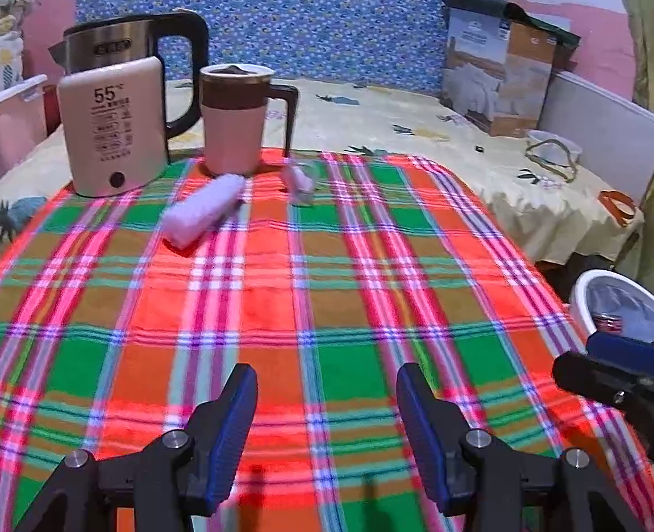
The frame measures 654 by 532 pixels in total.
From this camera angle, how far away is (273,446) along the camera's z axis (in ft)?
0.558

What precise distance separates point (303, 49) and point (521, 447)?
58.52 inches

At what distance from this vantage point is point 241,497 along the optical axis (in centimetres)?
14.4

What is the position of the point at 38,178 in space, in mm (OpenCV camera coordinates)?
(-592, -188, 522)

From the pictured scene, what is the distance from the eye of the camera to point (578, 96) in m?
1.035

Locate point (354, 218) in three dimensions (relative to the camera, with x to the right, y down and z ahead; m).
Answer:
(0.029, -0.050, 0.368)

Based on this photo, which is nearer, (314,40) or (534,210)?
(534,210)

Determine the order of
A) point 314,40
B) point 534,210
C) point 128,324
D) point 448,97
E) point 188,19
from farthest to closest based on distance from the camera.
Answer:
point 448,97
point 314,40
point 534,210
point 188,19
point 128,324

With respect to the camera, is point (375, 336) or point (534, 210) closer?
point (375, 336)

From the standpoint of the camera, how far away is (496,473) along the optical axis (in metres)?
0.061

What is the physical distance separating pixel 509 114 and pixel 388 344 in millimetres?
1347

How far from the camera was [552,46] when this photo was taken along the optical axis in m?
0.988

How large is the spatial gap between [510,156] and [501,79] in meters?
0.377

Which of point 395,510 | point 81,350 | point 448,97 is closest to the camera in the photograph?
point 395,510

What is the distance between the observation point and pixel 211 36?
3.666 ft

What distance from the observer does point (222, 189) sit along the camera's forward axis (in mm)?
326

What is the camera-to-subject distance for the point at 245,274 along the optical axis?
27.8 cm

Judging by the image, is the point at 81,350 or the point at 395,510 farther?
the point at 81,350

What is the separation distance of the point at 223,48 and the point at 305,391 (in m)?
1.407

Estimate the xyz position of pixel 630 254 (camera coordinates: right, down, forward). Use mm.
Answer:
(1067, -56, 887)

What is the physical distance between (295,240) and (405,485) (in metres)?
0.228

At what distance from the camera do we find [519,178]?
792mm

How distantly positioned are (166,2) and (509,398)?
1.546 metres
